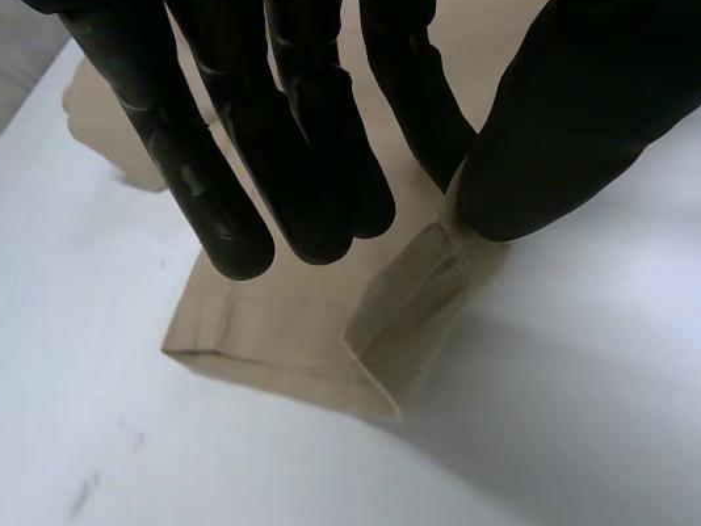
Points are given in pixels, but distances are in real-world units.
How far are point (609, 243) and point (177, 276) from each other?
0.915ft

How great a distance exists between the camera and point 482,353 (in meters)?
0.235

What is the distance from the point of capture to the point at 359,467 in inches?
9.43

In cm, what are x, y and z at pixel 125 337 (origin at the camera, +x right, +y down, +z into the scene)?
(-15.7, 5.3, 36.9)

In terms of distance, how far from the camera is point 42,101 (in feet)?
2.284

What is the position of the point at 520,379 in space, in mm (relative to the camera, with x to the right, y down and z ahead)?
(75, 52, 222)

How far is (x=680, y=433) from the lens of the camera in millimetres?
187

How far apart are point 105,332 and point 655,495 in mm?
355

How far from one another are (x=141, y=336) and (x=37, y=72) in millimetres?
582

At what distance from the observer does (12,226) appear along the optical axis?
556mm

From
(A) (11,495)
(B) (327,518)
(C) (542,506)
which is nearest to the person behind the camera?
(C) (542,506)

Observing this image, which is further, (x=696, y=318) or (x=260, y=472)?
(x=260, y=472)

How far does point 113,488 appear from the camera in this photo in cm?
31.3

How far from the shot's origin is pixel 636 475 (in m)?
0.187

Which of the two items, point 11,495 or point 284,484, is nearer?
point 284,484

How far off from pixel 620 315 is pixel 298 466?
167 mm

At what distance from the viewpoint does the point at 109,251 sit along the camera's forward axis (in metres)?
0.428
